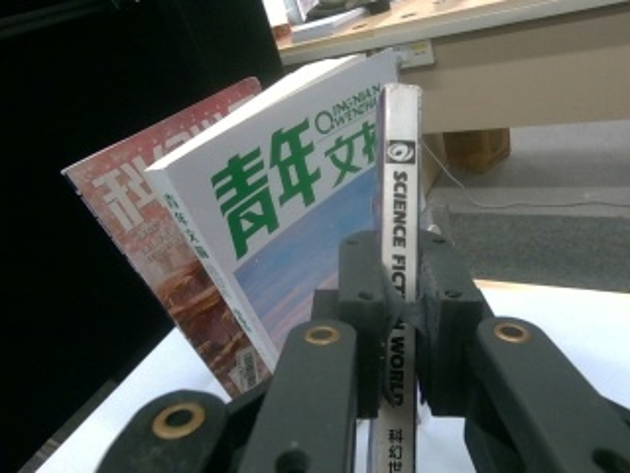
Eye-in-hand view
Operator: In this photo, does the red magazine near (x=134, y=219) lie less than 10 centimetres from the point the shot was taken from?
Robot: No
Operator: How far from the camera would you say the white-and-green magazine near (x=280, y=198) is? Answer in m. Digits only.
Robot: 0.279
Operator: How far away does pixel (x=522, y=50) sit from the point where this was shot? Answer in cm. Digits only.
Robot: 127.3
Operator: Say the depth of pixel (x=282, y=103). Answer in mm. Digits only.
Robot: 270
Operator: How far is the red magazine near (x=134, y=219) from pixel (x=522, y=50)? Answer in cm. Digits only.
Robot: 135.6
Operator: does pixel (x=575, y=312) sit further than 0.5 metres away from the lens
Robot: No
